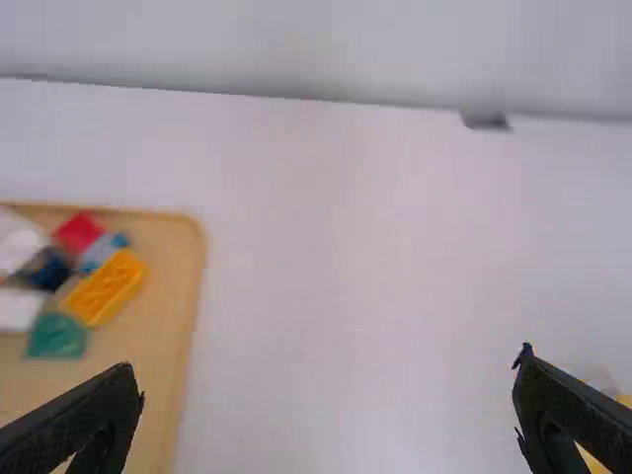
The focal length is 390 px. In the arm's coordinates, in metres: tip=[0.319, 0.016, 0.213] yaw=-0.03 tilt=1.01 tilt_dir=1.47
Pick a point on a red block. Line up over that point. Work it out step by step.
Red block: at (77, 232)
Where the gripper would land: (293, 447)
Error right in the picture: about -0.199 m
Error up in the picture: about 0.166 m
Picture right, in the arm's axes = (cos(yaw), sin(yaw)) = (cos(-0.03), sin(-0.03)) = (1.000, -0.030)
Picture up, in the arm's axes = (-sin(yaw), cos(yaw)) = (0.030, 1.000)
Move = error right * picture right + error up * picture up = -0.199 * (1.000, -0.030) + 0.166 * (0.030, 1.000) = (-0.194, 0.172) m
Target = tip + move = (0.319, 0.016) + (-0.194, 0.172) = (0.125, 0.188) m
Distance to move = sqrt((-0.194)^2 + 0.172^2) = 0.259 m
Already lined up (within 0.02 m)? 0.259 >= 0.02, so no
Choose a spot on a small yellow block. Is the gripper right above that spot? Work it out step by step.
Small yellow block: at (100, 295)
Where the gripper would land: (293, 447)
Error right in the picture: about -0.166 m
Error up in the picture: about 0.110 m
Picture right, in the arm's axes = (cos(yaw), sin(yaw)) = (cos(-0.03), sin(-0.03)) = (1.000, -0.030)
Picture up, in the arm's axes = (-sin(yaw), cos(yaw)) = (0.030, 1.000)
Move = error right * picture right + error up * picture up = -0.166 * (1.000, -0.030) + 0.110 * (0.030, 1.000) = (-0.163, 0.115) m
Target = tip + move = (0.319, 0.016) + (-0.163, 0.115) = (0.156, 0.131) m
Distance to move = sqrt((-0.163)^2 + 0.115^2) = 0.199 m
Lined up (within 0.02 m)? 0.199 >= 0.02, so no
